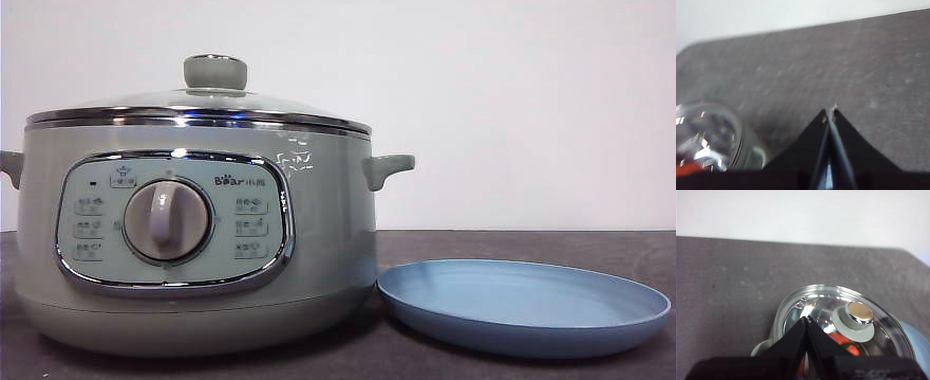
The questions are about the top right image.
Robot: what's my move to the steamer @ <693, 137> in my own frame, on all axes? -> 23.6 cm left, 22.8 cm down, 29.7 cm forward
